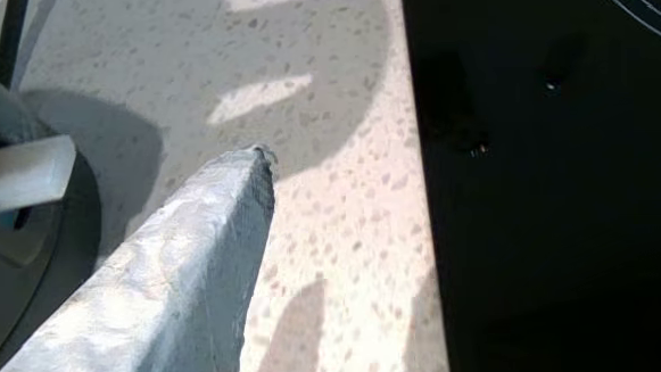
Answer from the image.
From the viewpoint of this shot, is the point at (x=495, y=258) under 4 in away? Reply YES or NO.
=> NO
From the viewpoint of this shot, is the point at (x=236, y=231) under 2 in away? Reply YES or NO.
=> NO
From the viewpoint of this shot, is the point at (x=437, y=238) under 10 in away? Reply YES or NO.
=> YES
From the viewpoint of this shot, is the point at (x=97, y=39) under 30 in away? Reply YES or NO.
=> YES
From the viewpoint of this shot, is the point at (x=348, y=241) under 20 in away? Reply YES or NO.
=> YES
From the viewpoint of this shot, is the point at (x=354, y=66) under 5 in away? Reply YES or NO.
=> NO
